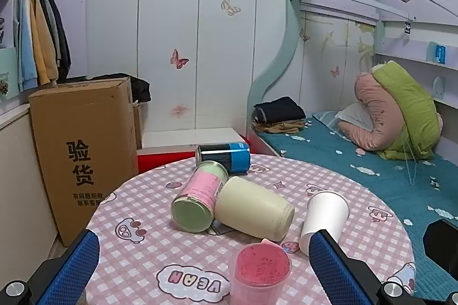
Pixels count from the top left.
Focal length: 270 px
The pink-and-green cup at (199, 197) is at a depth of 40.1 cm.
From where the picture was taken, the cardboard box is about 113.5 cm away.
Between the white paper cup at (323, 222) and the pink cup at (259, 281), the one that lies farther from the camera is the white paper cup.
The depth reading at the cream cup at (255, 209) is 37.8 cm.
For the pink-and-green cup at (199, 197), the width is 5.5 cm.
